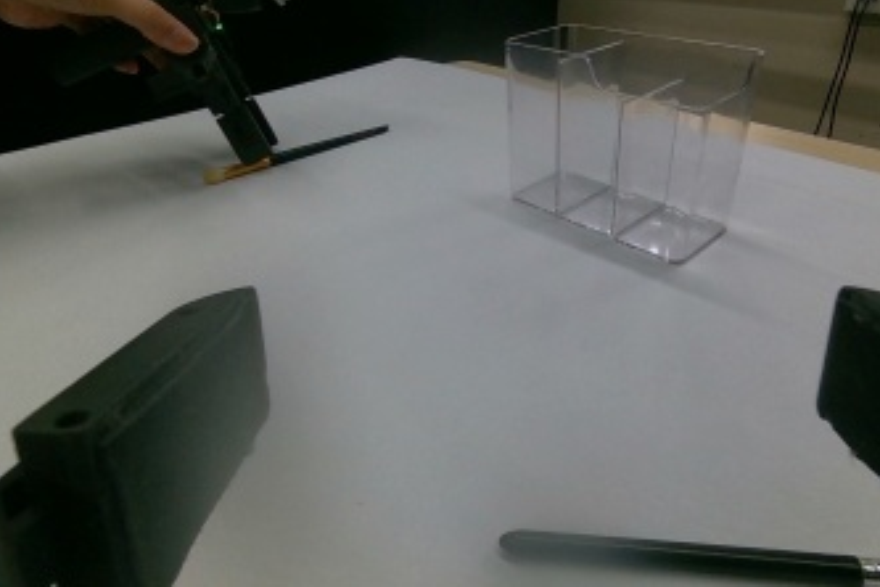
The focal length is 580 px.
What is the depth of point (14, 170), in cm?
46.6
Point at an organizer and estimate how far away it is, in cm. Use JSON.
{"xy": [630, 101], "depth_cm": 28.0}
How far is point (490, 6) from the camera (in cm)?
138.9
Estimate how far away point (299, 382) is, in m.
0.243
